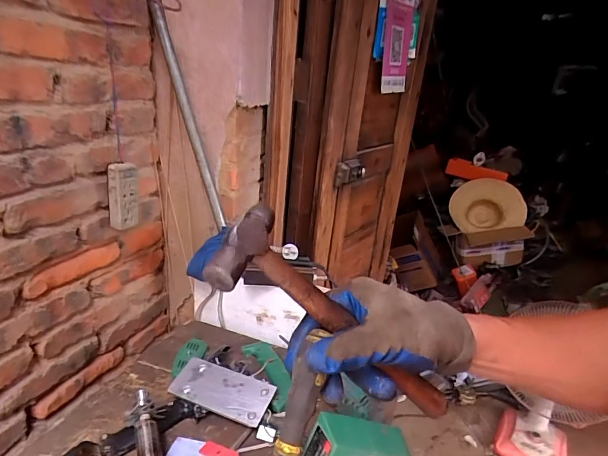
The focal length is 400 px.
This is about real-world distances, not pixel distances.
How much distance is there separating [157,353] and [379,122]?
0.966m

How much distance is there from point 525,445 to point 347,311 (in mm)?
1618

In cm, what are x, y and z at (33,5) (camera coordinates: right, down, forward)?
(-44.2, -36.1, 66.7)

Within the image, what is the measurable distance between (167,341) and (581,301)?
7.349ft

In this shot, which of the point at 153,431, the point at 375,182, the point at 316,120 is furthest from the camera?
the point at 375,182

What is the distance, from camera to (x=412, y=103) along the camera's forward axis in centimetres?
145.3

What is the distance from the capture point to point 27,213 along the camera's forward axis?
664mm

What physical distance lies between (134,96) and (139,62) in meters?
0.081

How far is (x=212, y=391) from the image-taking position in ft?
2.060

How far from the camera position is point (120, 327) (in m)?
0.931

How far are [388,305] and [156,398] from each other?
52.6 centimetres

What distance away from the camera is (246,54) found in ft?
2.886

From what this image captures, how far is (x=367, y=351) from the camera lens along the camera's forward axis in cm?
28.0

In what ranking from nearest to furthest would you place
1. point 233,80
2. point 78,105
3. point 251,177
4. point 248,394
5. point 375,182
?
point 248,394, point 78,105, point 233,80, point 251,177, point 375,182

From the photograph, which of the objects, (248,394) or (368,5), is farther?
(368,5)

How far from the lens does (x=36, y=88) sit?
0.673 meters

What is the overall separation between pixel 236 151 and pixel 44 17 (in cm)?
42.2

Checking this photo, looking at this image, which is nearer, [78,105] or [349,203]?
[78,105]

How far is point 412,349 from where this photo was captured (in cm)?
29.4

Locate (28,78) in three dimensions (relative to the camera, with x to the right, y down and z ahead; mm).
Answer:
(-452, -243, 660)

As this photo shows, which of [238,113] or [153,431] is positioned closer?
[153,431]

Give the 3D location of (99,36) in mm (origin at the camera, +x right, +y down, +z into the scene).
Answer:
(-395, -368, 789)

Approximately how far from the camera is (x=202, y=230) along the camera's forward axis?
1.064m
